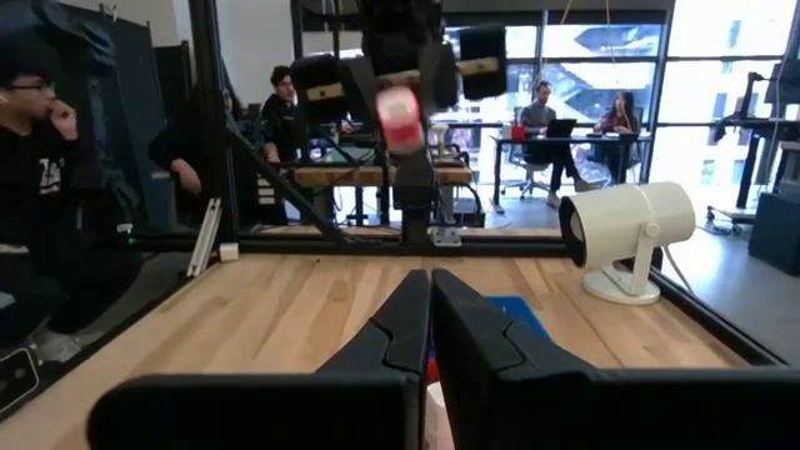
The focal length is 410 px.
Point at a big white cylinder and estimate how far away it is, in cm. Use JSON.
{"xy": [604, 216], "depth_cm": 54.8}
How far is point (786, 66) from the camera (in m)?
2.951
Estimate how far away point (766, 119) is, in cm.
305.3
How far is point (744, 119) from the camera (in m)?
3.154
